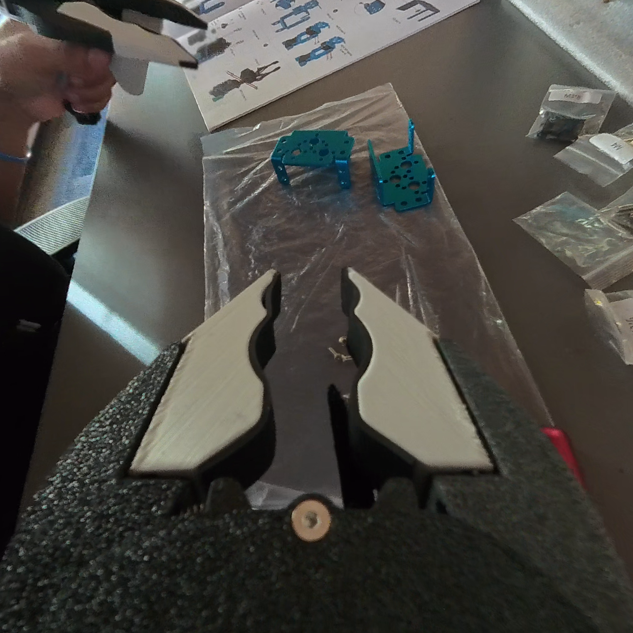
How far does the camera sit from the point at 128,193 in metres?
0.302

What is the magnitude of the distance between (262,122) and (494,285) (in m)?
0.249

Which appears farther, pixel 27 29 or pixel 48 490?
pixel 27 29

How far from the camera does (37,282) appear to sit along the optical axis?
268 millimetres

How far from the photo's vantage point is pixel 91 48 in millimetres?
288

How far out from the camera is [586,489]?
144 millimetres

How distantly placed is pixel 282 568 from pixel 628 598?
0.159 ft

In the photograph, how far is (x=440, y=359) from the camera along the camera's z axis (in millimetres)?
88

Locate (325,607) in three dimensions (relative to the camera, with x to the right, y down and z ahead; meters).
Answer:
(0.001, 0.037, 0.044)

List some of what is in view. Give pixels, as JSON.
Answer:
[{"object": "clear plastic bag", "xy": [339, 252]}]

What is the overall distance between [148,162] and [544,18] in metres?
0.368

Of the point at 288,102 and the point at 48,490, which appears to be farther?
the point at 288,102

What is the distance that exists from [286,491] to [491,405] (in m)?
0.127

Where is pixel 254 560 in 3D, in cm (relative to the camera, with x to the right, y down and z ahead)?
(-0.9, 3.4, 4.8)

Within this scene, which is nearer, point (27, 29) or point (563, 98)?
point (563, 98)

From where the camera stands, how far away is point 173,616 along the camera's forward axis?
43 millimetres

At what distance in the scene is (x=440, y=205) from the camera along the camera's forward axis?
221 millimetres

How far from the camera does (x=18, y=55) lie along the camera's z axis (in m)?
0.283
